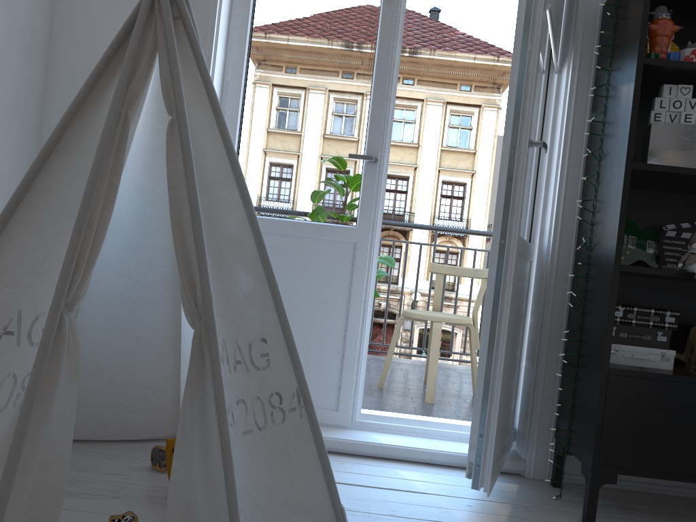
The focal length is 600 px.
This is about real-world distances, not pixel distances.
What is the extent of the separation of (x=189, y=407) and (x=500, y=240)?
974 millimetres

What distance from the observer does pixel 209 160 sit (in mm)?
1506

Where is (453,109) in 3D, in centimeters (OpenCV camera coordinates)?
(429, -637, 2446)

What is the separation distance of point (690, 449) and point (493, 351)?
65 centimetres

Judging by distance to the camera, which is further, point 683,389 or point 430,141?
point 430,141

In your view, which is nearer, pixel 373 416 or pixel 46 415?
pixel 46 415

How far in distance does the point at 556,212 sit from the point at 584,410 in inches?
27.1

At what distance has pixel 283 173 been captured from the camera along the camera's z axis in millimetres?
2321

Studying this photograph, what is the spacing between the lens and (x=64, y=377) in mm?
1210

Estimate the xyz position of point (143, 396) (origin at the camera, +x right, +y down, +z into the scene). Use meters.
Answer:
(-0.68, 0.43, 1.99)

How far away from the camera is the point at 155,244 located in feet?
5.86

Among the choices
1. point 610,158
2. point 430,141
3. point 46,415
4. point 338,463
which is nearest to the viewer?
point 46,415

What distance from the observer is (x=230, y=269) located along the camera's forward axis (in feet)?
4.82

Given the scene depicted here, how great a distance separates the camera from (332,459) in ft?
6.87

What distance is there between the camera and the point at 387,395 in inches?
122

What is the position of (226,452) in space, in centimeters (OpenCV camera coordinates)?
(-24, 37, 118)

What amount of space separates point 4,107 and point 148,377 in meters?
1.01

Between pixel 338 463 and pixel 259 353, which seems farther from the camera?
pixel 338 463

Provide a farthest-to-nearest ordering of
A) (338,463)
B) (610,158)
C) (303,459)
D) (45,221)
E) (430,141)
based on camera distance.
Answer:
(430,141) → (338,463) → (610,158) → (303,459) → (45,221)

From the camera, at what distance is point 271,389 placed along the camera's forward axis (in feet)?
4.83

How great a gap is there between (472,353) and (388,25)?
70.6 inches

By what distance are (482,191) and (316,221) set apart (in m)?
22.9

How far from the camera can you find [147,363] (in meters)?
1.94
